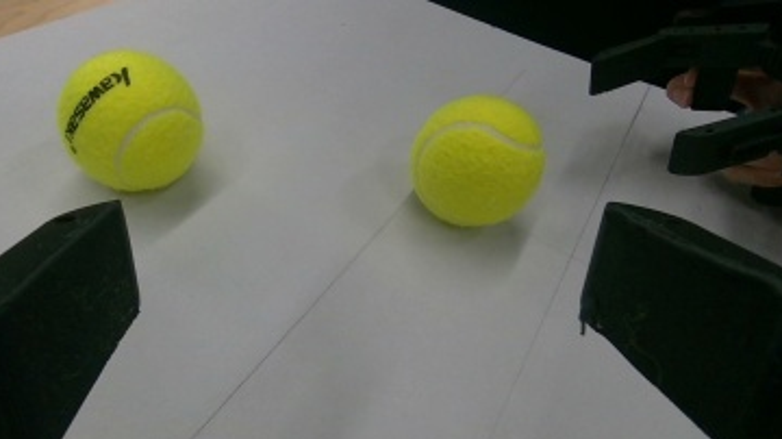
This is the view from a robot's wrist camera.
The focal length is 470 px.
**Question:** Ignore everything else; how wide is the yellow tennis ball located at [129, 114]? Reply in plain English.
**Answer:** To grasp the yellow tennis ball located at [129, 114], the gripper must open about 6.2 cm.

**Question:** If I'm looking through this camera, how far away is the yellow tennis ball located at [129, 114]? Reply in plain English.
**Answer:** From the lens, the yellow tennis ball located at [129, 114] is about 20.2 cm away.

